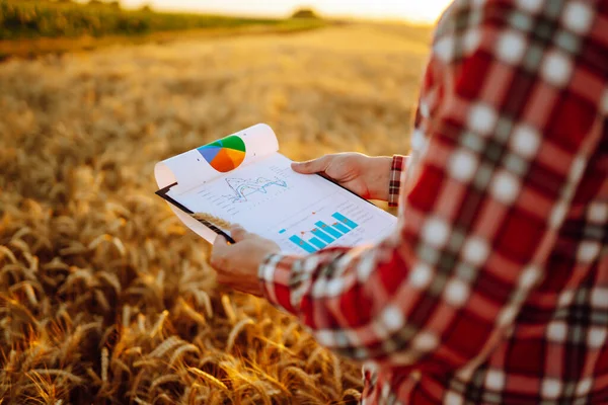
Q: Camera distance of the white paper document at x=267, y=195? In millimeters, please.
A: ~866 mm
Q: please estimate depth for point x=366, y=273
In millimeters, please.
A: ~590 mm
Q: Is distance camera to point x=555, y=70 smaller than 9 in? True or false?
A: False
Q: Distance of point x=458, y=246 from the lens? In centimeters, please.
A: ~55.6 cm
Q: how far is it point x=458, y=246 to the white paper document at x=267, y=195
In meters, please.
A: ~0.356 m
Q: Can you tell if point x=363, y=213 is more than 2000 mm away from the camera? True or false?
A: False
